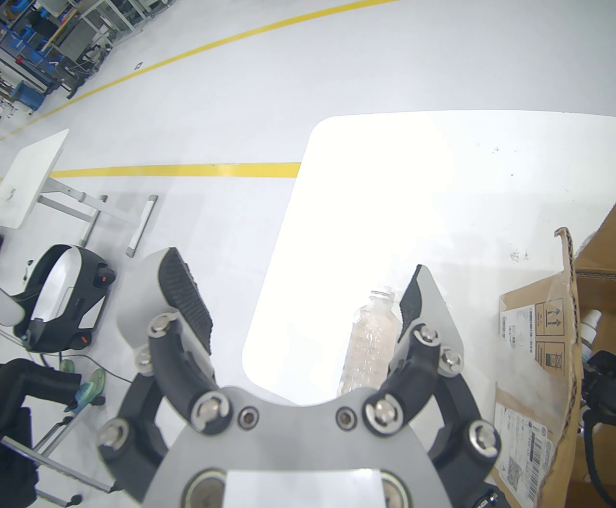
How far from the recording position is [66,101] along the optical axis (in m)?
3.24

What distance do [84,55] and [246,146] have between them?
435.5cm

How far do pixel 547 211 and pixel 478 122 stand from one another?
18.7cm

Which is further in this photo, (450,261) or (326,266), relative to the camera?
(326,266)

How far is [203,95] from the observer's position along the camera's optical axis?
179.8 cm

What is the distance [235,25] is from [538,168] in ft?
9.39

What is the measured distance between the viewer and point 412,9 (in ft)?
4.58

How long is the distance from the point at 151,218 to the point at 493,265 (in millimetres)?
1796

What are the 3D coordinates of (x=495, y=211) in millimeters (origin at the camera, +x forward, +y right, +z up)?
(335, 295, 68)

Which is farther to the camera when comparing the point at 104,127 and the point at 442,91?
the point at 104,127

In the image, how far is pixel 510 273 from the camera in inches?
12.17

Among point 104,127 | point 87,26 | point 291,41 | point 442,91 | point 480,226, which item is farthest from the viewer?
point 87,26

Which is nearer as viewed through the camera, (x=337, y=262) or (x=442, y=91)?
(x=337, y=262)

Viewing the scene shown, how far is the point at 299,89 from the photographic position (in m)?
1.45

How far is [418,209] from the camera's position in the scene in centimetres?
37.8

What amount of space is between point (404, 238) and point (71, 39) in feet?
18.48

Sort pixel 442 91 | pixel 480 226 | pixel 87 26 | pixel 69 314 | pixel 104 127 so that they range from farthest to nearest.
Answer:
pixel 87 26
pixel 104 127
pixel 69 314
pixel 442 91
pixel 480 226

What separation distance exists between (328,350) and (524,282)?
11.60 inches

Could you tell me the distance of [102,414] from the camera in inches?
50.76

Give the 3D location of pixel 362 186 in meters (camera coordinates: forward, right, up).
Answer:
(0.423, 0.114, 0.129)

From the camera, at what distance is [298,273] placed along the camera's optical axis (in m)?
0.42

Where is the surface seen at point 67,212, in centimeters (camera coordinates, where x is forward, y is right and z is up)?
(168.6, -181.7, 34.7)

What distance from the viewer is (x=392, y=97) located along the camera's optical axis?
1.20 meters
